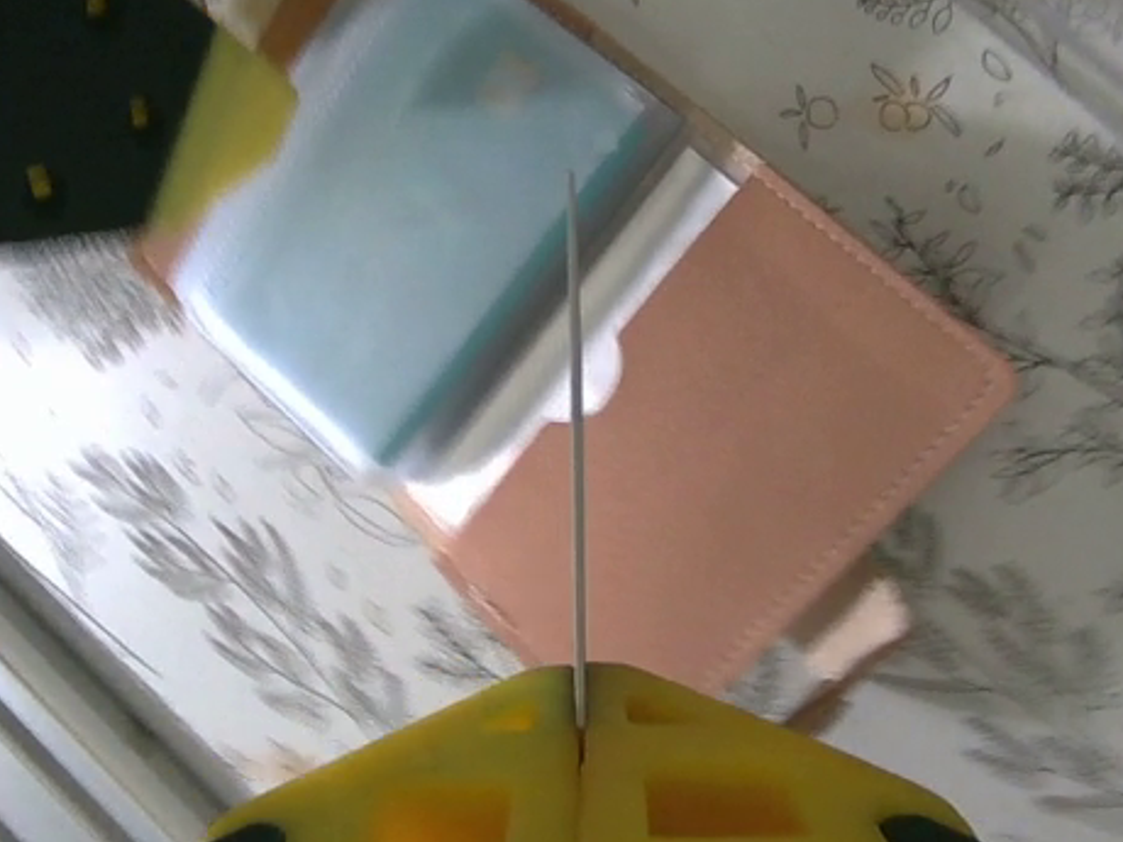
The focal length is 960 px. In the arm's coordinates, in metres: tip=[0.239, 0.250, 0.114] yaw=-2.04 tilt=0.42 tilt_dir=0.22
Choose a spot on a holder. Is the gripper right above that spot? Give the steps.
Holder: at (755, 423)
Spot straight below the gripper: (698, 492)
Error right in the picture: about 0.010 m
Error up in the picture: about 0.013 m
Picture right, in the arm's axes = (cos(yaw), sin(yaw)) = (cos(-2.04), sin(-2.04)) = (-0.452, -0.892)
Picture up, in the arm's axes = (-sin(yaw), cos(yaw)) = (0.892, -0.452)
Move = error right * picture right + error up * picture up = 0.010 * (-0.452, -0.892) + 0.013 * (0.892, -0.452) = (0.007, -0.015) m
Target = tip + move = (0.239, 0.250) + (0.007, -0.015) = (0.246, 0.235) m
Distance to move = sqrt(0.007^2 + (-0.015)^2) = 0.017 m
Lined up (within 0.02 m)? 0.017 < 0.02, so yes
